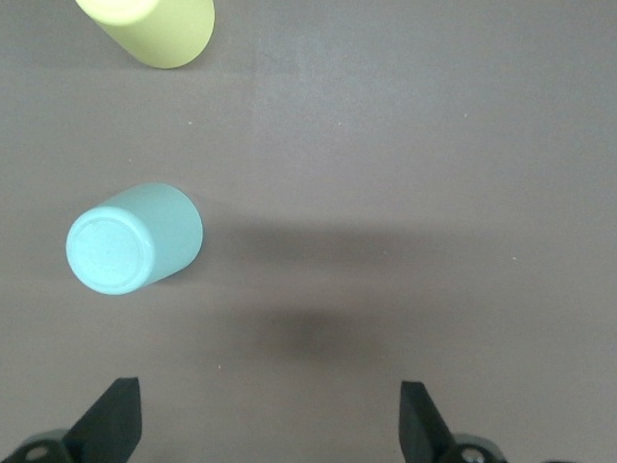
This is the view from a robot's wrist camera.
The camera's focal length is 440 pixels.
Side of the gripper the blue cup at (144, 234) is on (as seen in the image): left
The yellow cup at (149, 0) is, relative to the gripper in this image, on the left.
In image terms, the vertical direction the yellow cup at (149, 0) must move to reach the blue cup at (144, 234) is down.
